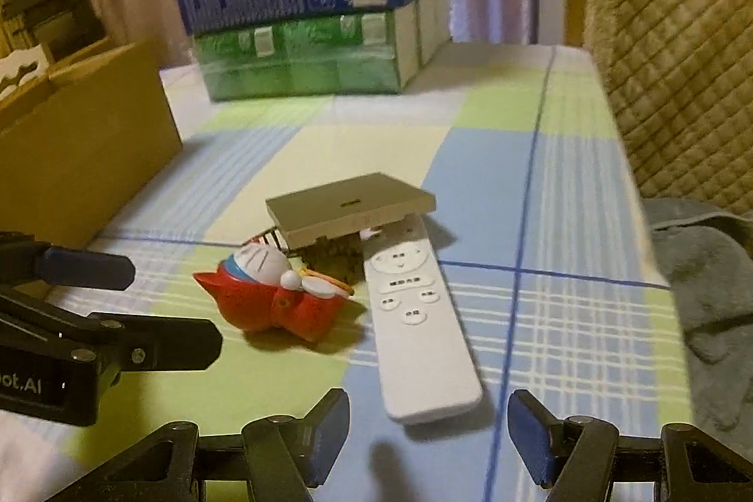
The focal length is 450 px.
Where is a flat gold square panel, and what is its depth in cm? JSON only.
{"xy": [350, 208], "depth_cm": 24.9}
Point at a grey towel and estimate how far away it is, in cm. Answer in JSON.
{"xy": [727, 320], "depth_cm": 48.2}
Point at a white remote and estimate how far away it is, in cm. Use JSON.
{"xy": [421, 323], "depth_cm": 20.9}
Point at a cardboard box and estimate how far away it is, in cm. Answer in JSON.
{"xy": [67, 145], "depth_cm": 26.8}
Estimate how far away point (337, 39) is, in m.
0.406
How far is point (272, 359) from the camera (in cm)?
22.2
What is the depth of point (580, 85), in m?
0.445
